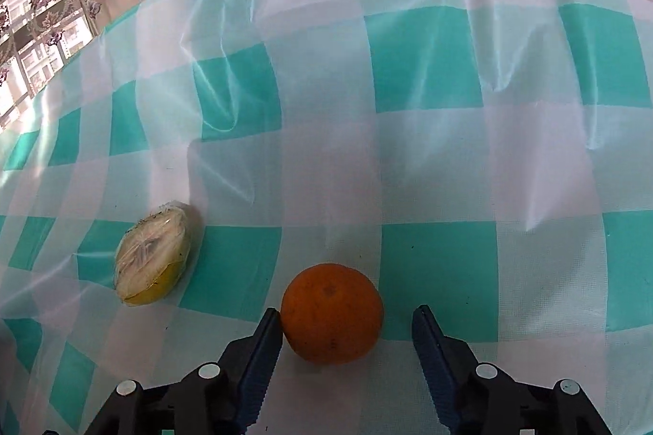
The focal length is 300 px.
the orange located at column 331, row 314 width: 40 mm
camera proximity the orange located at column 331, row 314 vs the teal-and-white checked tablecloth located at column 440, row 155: the orange
